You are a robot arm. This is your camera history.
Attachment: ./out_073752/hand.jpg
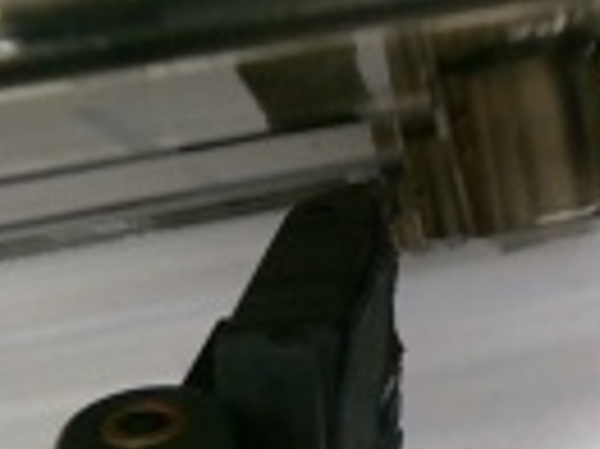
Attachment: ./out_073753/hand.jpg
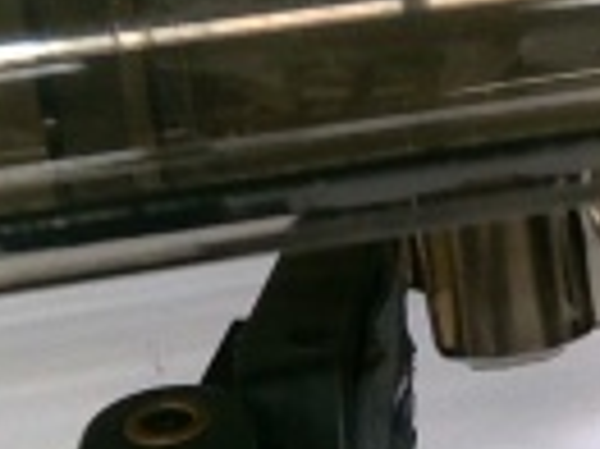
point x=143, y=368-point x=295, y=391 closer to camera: Point x=295, y=391.
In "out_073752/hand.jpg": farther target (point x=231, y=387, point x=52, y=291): Point x=52, y=291.
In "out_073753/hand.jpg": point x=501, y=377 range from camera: 15.0 cm.
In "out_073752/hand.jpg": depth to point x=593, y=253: 14.5 cm.
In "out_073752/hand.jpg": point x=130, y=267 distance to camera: 14.7 cm.
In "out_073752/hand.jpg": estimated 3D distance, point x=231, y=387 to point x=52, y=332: 7.5 cm.
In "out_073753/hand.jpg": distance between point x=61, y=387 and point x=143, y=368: 1.2 cm.
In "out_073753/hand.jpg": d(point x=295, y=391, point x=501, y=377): 7.9 cm.
